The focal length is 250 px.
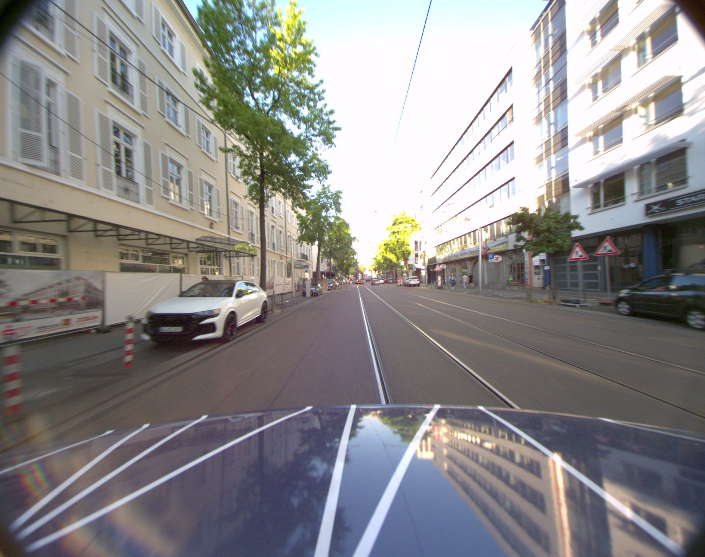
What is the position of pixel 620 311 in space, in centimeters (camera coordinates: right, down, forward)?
(936, 107, 871)

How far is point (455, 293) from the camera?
2332 centimetres

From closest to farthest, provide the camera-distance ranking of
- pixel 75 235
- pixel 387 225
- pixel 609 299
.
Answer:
1. pixel 75 235
2. pixel 609 299
3. pixel 387 225

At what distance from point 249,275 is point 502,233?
71.9 feet

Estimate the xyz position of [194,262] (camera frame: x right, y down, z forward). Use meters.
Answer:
(-8.97, -1.06, 13.92)

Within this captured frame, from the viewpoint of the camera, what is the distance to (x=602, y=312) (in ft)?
32.7

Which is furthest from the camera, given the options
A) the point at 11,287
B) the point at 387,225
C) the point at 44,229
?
the point at 387,225

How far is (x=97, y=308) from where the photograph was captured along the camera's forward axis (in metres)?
7.98

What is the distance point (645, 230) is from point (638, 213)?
1103mm

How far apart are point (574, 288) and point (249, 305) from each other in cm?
2145

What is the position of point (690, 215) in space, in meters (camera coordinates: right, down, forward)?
(13.84, -2.71, 10.18)

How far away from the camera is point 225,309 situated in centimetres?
676

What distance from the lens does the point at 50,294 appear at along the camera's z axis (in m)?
6.75

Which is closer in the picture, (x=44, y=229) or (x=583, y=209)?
(x=44, y=229)

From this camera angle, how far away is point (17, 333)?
6.09 m

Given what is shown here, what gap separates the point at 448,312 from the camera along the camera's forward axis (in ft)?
36.3

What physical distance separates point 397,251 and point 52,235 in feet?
149

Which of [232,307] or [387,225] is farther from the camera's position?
[387,225]

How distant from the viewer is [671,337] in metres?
6.13

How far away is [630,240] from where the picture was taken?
44.9 feet

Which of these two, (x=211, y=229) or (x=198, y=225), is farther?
(x=211, y=229)

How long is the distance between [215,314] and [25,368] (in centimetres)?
368

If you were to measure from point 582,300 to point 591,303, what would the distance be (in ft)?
5.12
